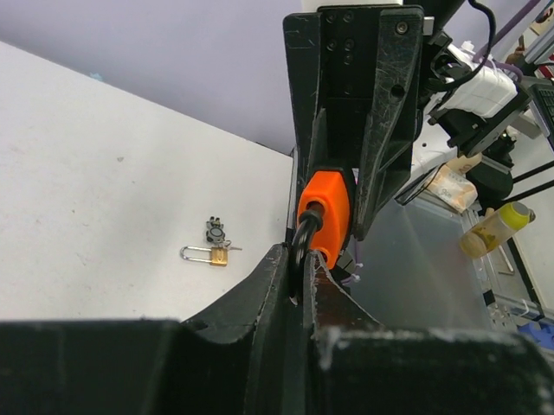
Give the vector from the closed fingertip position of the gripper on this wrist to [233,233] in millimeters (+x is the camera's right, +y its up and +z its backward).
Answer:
(-84, -26, -523)

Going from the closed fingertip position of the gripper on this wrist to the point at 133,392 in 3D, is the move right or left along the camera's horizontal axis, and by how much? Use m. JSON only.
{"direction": "left", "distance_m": 0.020}

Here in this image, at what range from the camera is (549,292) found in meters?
2.164

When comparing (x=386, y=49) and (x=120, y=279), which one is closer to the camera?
(x=386, y=49)

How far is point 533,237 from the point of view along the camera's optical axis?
237.3cm

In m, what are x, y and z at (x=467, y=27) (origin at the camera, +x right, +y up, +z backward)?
(0.375, 0.357, -0.707)

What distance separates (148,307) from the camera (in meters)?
0.536

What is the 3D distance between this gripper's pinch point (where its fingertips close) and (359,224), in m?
0.054

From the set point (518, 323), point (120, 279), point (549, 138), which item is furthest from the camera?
point (518, 323)

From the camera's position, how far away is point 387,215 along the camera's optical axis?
2.891ft

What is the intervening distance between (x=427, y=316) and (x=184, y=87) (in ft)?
2.288

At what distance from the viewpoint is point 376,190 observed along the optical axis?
0.675ft

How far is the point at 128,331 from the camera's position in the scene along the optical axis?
0.034 m

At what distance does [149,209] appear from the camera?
0.634 m

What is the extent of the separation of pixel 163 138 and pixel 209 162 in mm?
98

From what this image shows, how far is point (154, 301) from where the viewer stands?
21.44 inches

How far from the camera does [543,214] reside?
234.0cm

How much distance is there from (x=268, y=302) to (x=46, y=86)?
2.567 feet

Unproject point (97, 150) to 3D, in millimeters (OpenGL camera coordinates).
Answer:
(-304, 96, -667)

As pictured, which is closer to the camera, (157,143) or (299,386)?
(299,386)

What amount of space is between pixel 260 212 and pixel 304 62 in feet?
1.722

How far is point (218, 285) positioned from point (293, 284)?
1.576ft

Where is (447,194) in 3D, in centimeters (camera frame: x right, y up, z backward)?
(48.0, 3.5, -101.1)

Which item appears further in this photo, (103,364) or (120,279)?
(120,279)

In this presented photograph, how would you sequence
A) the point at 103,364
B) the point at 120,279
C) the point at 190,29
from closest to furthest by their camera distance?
the point at 103,364
the point at 120,279
the point at 190,29

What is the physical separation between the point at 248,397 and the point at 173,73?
32.50 inches

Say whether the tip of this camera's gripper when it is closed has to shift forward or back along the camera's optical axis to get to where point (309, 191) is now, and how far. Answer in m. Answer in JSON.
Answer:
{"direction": "forward", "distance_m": 0.020}
